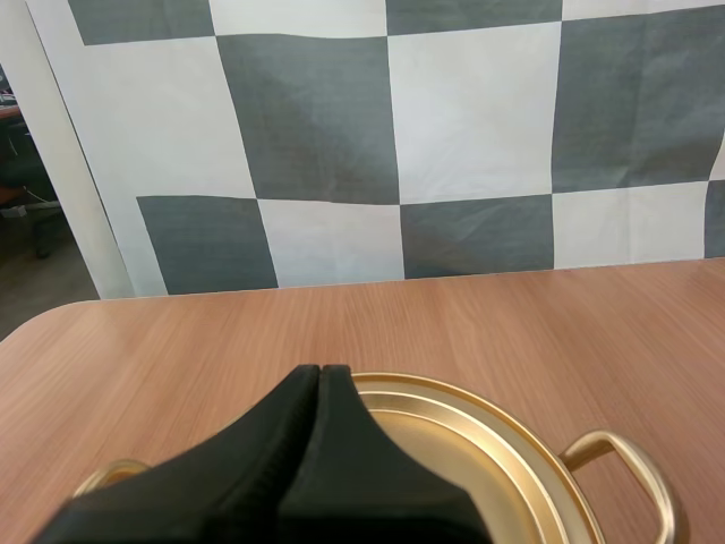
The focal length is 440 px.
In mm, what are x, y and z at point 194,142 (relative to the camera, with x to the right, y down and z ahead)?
(-183, -134, 456)

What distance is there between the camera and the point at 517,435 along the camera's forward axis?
19.9 centimetres

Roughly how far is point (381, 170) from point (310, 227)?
100 mm

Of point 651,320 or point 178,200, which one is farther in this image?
point 178,200

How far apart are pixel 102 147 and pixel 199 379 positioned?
0.31m

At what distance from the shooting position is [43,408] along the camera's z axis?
1.095ft

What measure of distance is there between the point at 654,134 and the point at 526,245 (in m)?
0.16

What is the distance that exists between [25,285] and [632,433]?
265.3 cm

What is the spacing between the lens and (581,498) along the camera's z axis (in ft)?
0.55

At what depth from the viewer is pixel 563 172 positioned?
1.444ft

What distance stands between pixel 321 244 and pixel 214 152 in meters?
0.15

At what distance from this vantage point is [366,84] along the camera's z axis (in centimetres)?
41.7

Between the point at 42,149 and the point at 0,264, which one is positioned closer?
the point at 42,149

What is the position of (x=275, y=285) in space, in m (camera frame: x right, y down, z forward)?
(-0.113, 0.016, 0.527)

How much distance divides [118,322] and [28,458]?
15.9cm

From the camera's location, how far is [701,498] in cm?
23.4

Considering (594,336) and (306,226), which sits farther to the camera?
(306,226)

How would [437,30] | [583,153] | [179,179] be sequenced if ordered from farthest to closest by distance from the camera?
1. [179,179]
2. [583,153]
3. [437,30]

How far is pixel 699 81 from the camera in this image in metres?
0.40

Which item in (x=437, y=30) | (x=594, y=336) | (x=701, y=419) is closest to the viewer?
(x=701, y=419)

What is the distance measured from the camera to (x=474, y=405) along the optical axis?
0.21m

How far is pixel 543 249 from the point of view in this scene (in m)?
0.46

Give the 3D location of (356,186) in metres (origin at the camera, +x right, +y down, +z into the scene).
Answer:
(-0.014, -0.086, 0.445)
